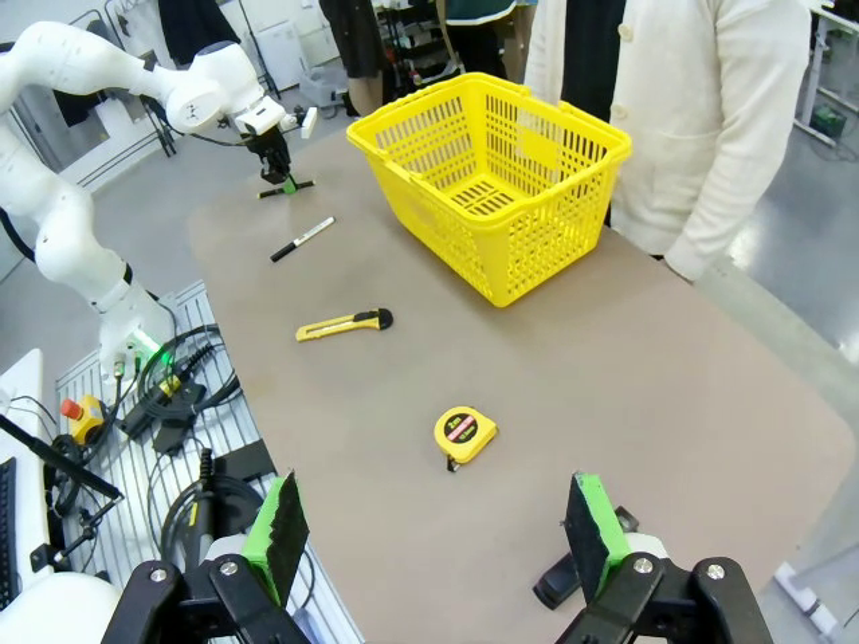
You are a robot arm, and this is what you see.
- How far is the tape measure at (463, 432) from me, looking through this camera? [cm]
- approximately 53.2 centimeters
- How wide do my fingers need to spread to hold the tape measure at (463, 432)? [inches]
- approximately 2.4 inches
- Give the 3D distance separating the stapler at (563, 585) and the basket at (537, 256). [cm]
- approximately 38.5 centimeters
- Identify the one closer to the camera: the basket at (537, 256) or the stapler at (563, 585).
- the stapler
